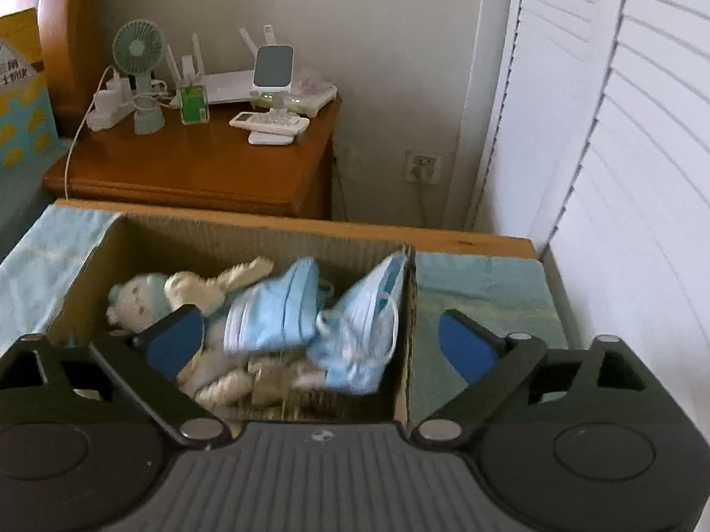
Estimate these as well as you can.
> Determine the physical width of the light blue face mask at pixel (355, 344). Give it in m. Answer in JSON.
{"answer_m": 0.040}
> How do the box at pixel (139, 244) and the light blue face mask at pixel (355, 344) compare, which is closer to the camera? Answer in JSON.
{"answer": "light blue face mask"}
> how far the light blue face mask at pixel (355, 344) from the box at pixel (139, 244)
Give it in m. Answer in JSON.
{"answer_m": 0.199}
